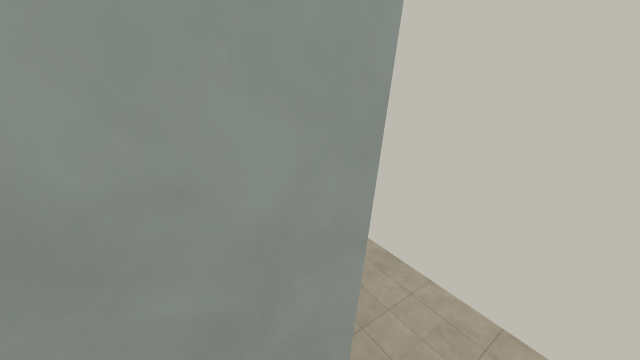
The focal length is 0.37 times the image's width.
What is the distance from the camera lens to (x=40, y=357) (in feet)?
1.73

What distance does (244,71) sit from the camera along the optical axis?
583 mm

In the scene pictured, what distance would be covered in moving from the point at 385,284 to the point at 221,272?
1909mm

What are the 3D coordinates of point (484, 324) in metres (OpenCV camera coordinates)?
(1.263, 1.109, 1.952)

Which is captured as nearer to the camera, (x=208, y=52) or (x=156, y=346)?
(x=208, y=52)

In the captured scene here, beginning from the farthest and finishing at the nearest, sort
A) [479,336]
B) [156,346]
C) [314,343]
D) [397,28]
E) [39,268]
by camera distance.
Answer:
[479,336] → [314,343] → [397,28] → [156,346] → [39,268]

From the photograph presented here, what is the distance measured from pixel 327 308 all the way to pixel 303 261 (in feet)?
1.10

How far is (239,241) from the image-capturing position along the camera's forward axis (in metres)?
0.72

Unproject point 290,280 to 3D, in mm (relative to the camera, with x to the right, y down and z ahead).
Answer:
(-105, 356, 902)

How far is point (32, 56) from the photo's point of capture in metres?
0.39

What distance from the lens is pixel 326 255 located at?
0.98m

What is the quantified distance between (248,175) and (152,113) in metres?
0.25

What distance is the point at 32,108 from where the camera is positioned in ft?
1.35

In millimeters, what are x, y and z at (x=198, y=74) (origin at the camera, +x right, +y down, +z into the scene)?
(-254, -220, 531)

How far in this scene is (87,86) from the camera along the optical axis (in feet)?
1.44

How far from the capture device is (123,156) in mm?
501

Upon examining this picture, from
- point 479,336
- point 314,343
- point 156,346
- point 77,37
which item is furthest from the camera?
point 479,336

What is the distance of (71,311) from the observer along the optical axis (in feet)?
1.75

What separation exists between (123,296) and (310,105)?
2.146 ft

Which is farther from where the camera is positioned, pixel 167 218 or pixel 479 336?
pixel 479 336

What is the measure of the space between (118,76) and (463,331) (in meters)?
2.40

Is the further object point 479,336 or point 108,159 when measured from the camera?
point 479,336

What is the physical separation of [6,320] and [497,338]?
2.49m
